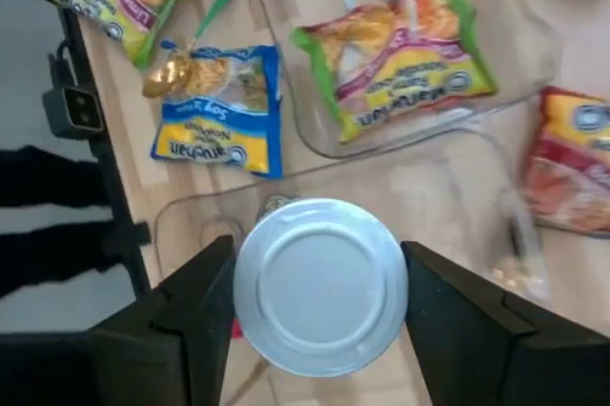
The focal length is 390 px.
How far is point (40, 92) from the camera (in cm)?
143.1
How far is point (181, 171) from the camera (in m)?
0.406
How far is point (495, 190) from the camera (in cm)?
34.2
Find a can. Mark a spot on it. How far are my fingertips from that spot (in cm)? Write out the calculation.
Where the fingertips would meet: at (321, 256), depth ≈ 10.9 cm
Can: at (319, 287), depth ≈ 9.5 cm
Forward = object depth - fingertip depth = 9.5 - 10.9 = -1.4 cm
Right of the fingertips ≈ -0.2 cm
Down from the fingertips ≈ 0.5 cm
Straight-line distance = √(forward² + right² + down²) = √((-1.4)² + (-0.2)² + 0.5²) = 1.5 cm
